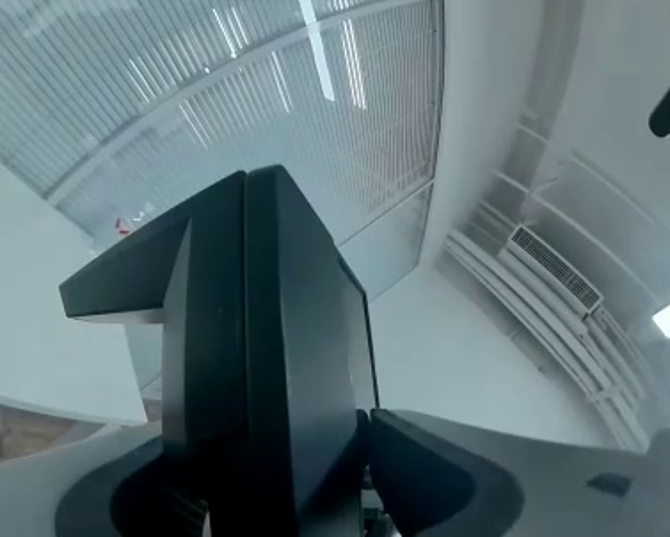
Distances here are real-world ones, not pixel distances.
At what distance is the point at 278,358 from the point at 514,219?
312.7 centimetres

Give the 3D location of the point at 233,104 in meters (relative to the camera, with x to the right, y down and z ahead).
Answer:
(-0.304, -0.531, 0.742)

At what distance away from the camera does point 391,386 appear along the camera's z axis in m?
2.30

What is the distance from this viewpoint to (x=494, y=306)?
8.938ft

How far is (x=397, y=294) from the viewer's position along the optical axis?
272.2 cm

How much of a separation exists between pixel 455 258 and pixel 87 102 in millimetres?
3215

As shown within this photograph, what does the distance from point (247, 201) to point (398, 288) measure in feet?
9.06

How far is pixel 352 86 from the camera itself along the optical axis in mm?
971

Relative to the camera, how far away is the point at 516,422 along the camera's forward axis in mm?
2215

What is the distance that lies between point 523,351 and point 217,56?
131.33 inches

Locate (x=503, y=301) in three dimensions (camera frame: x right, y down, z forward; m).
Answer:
(1.604, 0.291, 2.391)

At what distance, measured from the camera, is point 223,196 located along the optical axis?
0.284 feet

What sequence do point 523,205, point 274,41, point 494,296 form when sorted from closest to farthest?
point 274,41 < point 523,205 < point 494,296

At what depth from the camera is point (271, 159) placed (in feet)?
3.18

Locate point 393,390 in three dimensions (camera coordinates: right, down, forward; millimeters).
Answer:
(551, 1085, 2291)

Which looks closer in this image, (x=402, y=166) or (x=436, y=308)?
(x=402, y=166)

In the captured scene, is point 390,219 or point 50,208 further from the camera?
point 390,219

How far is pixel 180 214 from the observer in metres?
0.09

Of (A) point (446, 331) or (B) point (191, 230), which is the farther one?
(A) point (446, 331)

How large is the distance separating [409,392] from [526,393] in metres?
1.29

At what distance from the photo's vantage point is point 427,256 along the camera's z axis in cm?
270.9

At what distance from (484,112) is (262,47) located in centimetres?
160.4

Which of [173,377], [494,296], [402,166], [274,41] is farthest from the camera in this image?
[494,296]
